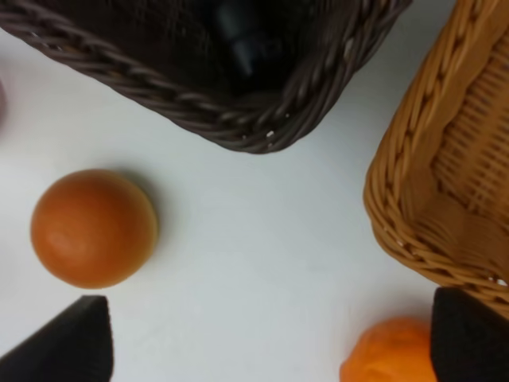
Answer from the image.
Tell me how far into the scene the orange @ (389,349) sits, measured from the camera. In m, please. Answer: 0.232
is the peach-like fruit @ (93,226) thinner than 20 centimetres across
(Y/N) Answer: Y
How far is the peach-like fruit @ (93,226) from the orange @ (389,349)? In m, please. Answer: 0.158
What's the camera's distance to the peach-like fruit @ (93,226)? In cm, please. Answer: 25.0
